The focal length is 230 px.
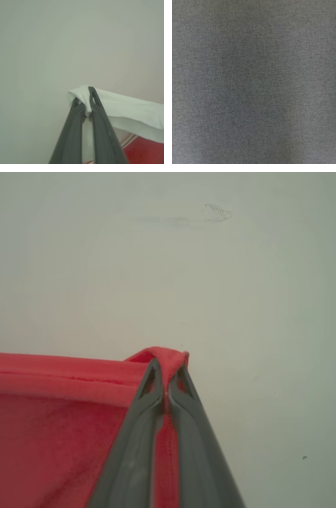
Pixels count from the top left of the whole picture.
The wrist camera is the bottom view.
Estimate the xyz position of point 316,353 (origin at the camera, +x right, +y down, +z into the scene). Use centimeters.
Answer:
(17.4, 1.6, 25.8)

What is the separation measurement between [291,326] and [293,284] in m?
0.047

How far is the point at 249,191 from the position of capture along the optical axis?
27.1 centimetres

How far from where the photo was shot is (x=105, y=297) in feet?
0.885

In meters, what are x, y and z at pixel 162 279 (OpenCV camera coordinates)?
(-0.005, -0.069, 0.263)

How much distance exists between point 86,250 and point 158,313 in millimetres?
108

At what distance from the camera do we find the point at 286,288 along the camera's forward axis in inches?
10.11

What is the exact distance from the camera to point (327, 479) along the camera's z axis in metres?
0.278

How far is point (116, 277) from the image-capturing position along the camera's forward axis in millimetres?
267

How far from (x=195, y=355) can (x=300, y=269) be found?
0.152m

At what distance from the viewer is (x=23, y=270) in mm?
274

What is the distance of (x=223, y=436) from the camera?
27.9cm

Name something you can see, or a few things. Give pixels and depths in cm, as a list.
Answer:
- pale wall (296,289): 25.6 cm

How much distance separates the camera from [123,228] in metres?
0.265

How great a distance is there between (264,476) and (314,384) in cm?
13.9
